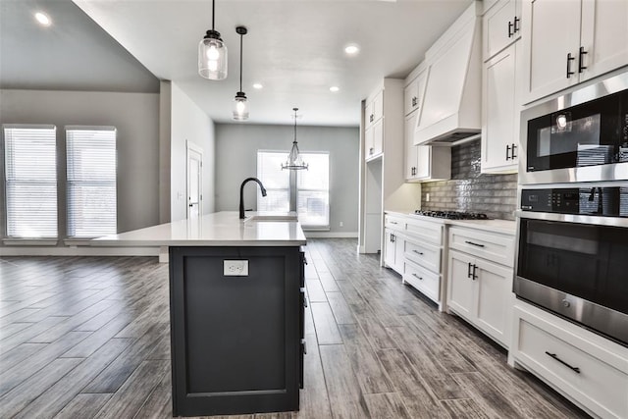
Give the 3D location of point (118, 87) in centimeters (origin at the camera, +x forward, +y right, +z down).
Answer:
(535, -336, -209)

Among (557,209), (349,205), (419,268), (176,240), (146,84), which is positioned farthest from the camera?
(349,205)

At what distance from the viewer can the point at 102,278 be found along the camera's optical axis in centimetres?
409

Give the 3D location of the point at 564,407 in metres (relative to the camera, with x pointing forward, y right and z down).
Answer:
(1.63, 1.32, 1.04)

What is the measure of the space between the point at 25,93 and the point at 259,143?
439 cm

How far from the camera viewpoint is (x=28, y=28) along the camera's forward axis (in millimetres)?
4234

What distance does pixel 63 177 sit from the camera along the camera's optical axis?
5.45m

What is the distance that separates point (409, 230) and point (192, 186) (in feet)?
14.2

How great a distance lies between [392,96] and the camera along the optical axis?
467 cm

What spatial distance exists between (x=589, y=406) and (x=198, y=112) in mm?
6735

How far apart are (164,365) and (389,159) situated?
12.4 ft

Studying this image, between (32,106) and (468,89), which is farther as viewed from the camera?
(32,106)

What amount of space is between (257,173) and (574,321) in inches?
277

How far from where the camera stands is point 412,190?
4.72 meters

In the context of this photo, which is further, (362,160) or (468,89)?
(362,160)

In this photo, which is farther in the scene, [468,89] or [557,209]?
[468,89]

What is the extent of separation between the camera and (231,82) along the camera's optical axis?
4.89m

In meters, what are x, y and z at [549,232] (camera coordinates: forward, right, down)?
(1.70, 1.29, 0.12)

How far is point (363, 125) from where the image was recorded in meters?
5.85

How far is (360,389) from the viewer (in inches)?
70.0

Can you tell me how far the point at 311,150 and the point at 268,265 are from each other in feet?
21.7

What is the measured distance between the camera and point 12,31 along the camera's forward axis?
4.26 metres

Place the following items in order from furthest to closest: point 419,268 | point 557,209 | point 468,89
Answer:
point 419,268 → point 468,89 → point 557,209
